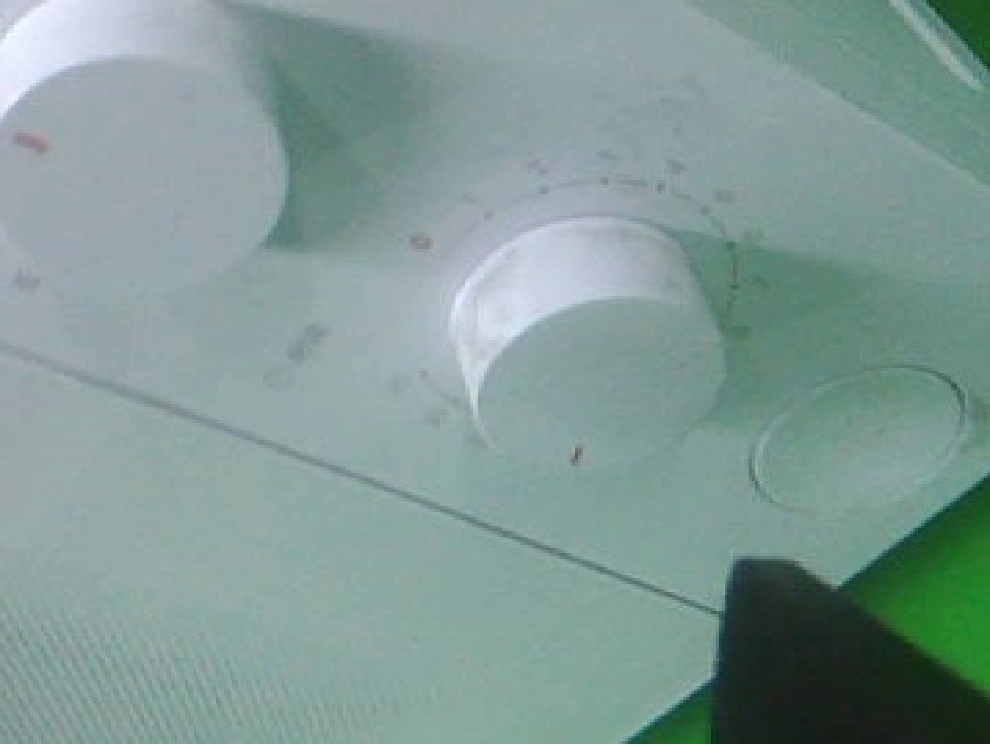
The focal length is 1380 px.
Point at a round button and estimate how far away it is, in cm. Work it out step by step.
Pixel: (858, 435)
Edge pixels: (765, 491), (961, 394)
Apparent size = √((961 - 765)² + (491 - 394)²) = 219 px
Real size ≈ 3.3 cm
Distance = focal length × real size / apparent size = 1380 × 3.3 / 219 = 20.8 cm
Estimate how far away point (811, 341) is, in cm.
20.8
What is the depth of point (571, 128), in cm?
18.1
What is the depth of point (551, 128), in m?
0.18
